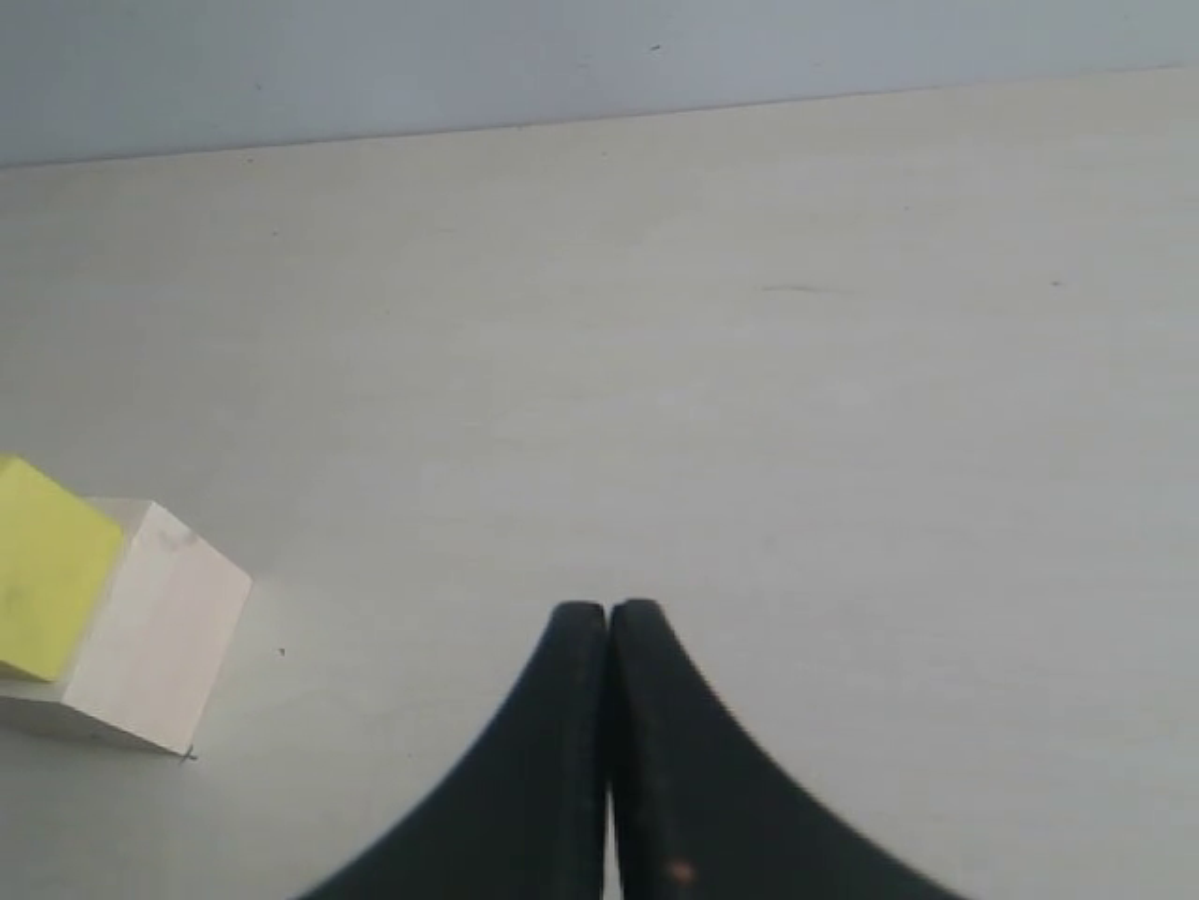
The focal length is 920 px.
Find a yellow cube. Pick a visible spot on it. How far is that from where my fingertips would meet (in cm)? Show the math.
Where the fingertips would meet: pixel (608, 673), depth ≈ 12.0 cm
Yellow cube: pixel (60, 544), depth ≈ 33.1 cm
Forward = object depth - fingertip depth = 33.1 - 12.0 = 21.1 cm
Right of the fingertips ≈ -19.2 cm
Down from the fingertips ≈ 1.3 cm
Total distance = √(forward² + right² + down²) = √(21.1² + (-19.2)² + 1.3²) = 28.6 cm
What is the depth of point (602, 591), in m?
0.40
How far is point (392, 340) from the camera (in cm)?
50.5
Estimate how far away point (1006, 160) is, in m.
0.49
